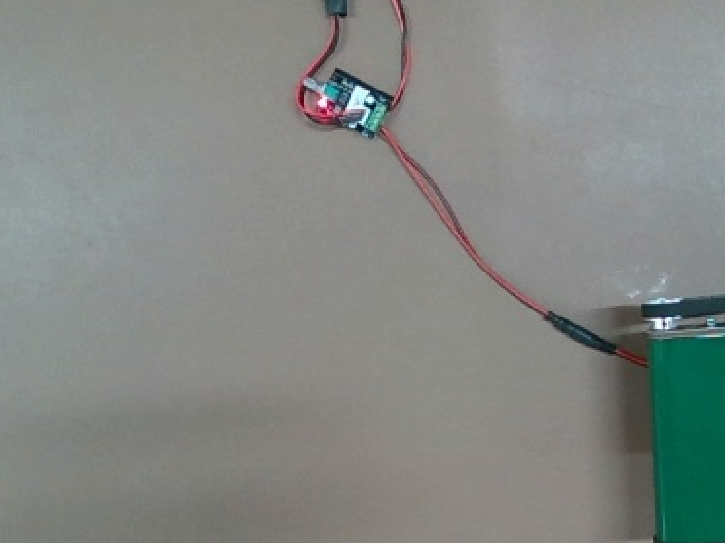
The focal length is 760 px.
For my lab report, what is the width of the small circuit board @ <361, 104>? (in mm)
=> 34 mm
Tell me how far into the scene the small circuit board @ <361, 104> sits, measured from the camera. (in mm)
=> 559 mm
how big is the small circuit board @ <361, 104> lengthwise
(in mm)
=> 50 mm
